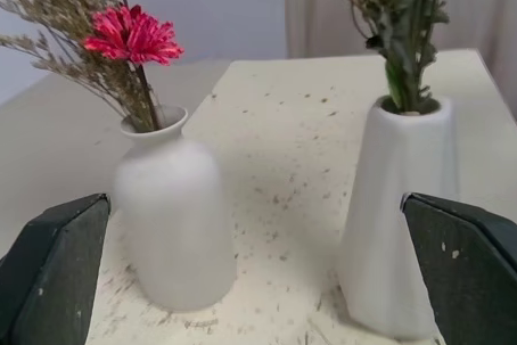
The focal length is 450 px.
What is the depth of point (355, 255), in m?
0.270
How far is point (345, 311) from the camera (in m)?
0.308
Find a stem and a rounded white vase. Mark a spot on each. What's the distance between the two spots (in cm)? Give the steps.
Stem: pixel (139, 67), depth ≈ 26.1 cm
Rounded white vase: pixel (167, 187), depth ≈ 28.2 cm
Offset across the image ≈ 7.2 cm
Depth offset = 28.2 - 26.1 = 2.1 cm
Distance = √(offset across the image² + depth offset²) = √(7.2² + 2.1²) = 7.5 cm
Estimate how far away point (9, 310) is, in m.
0.062
